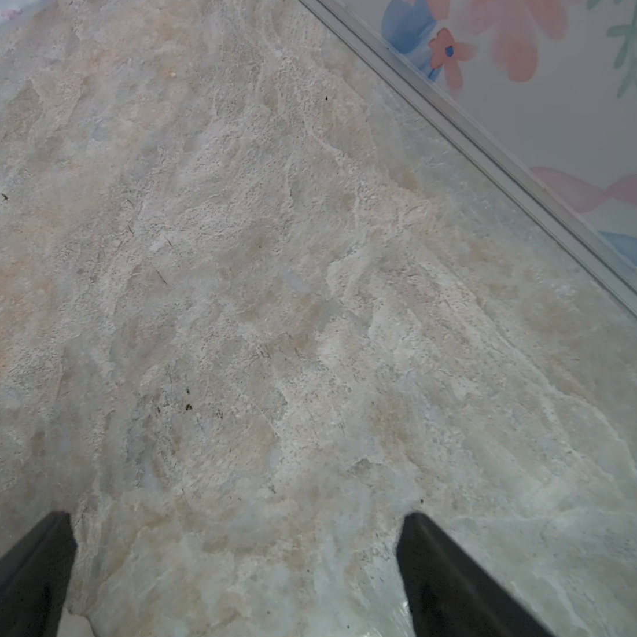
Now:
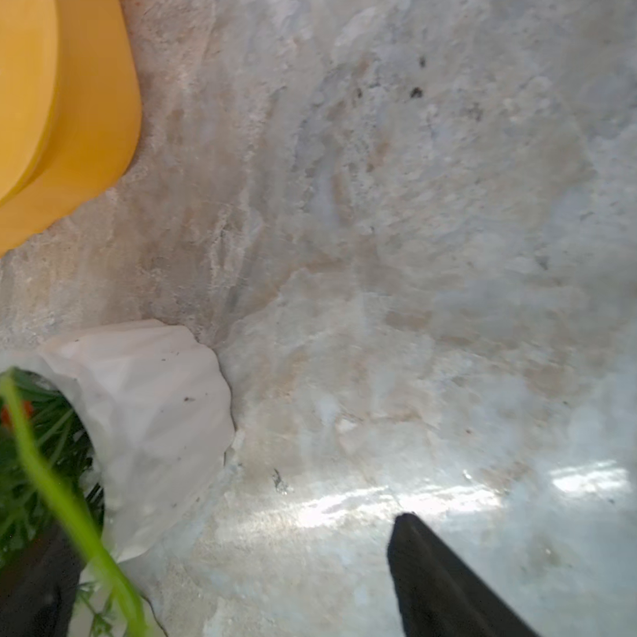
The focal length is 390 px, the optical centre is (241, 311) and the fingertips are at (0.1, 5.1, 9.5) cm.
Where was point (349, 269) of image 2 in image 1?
[174, 519]
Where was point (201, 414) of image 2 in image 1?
out of view
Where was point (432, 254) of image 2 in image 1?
[218, 498]
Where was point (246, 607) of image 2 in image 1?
out of view
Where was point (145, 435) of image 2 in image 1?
out of view
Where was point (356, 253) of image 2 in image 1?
[176, 508]
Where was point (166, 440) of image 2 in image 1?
out of view
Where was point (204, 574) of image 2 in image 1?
out of view
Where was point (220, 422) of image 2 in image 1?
out of view
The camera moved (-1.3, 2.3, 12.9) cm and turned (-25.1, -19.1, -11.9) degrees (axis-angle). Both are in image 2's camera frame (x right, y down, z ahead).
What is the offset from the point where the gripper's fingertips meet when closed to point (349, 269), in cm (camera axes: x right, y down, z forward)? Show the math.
Match in image 1: (174, 519)
Lens distortion: small
Without the rotation = (174, 519) rotated by (25.1, 19.1, 11.9) degrees = (287, 327)
Shift in x = 287 - 349 = -62 px
Pixels from centre = 287 - 241 = 46 px
Depth = (focal length * move right - pixels from centre * move ahead) / shift = (390 * (-1.3) - 46 * 12.9) / (-62) = (-507 - 593.4) / (-62) = -1100.4 / (-62) = 17.7 cm
Right of the camera = (x - centre x) * depth / focal length = (349 - 241) * 17.7 / 390 = 4.9 cm
Down from the camera = (y - centre y) * depth / focal length = (269 - 311) * 17.7 / 390 = -1.9 cm
From the fingertips = (right, down, depth) - fingertips = (4.9, -1.9, 17.7) - (0.1, 5.1, 9.5) = (4.8, -7.0, 8.2) cm
Between the fingers? no
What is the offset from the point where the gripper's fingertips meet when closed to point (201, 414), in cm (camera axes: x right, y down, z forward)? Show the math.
Match in image 1: out of view, so can't triangulate
Estimated depth ≈ 17.7 cm
Right of the camera ≈ -1.8 cm
Down from the camera ≈ 4.3 cm
From the fingertips = (right, down, depth) - fingertips = (-1.8, 4.3, 17.7) - (0.1, 5.1, 9.5) = (-1.9, -0.8, 8.2) cm
Between the fingers? no
